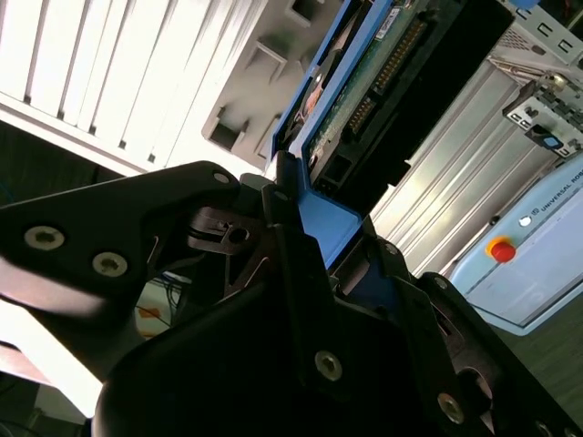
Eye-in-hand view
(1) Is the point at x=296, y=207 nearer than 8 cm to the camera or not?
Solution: No.
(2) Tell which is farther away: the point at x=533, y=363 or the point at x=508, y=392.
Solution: The point at x=533, y=363.
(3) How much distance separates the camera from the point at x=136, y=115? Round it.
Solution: 45 cm.
